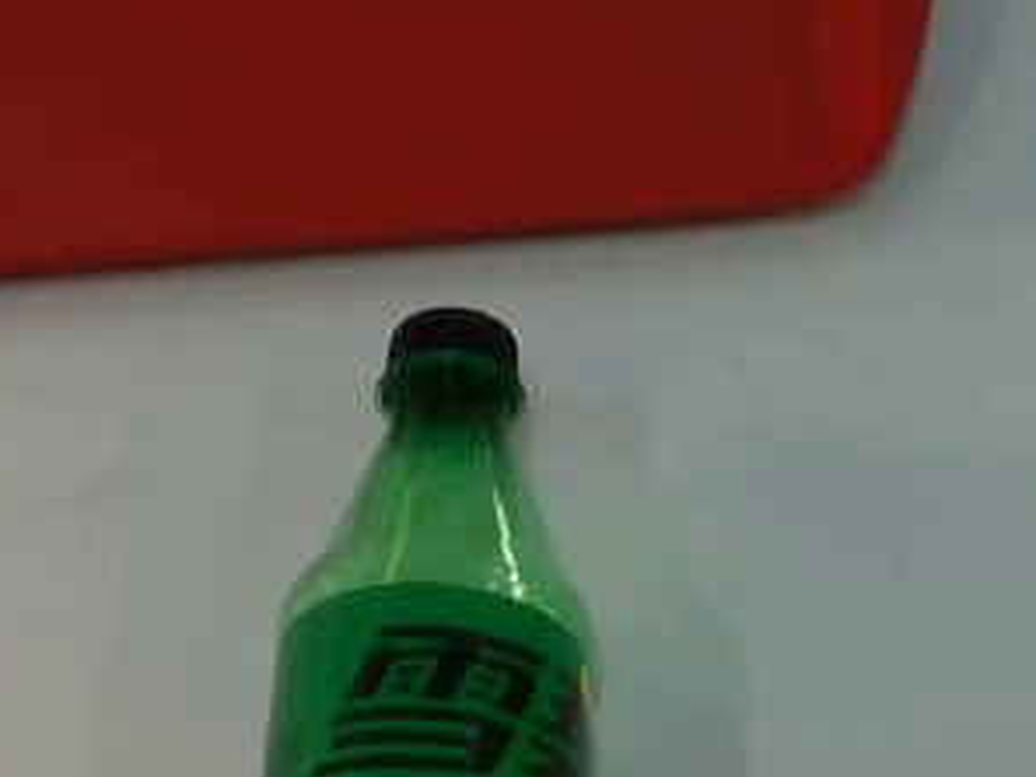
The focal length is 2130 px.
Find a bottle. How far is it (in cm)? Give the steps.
Location: (432, 701)
Edges: (270, 714), (586, 753)
Size in the image = √((586 − 270)² + (753 − 714)²) = 318 px
Actual size ≈ 5.8 cm
Depth = focal length × actual size / size in the image = 2130 × 5.8 / 318 = 38.8 cm
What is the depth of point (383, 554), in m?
0.40
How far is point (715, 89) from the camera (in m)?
0.56
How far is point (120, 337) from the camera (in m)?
0.52
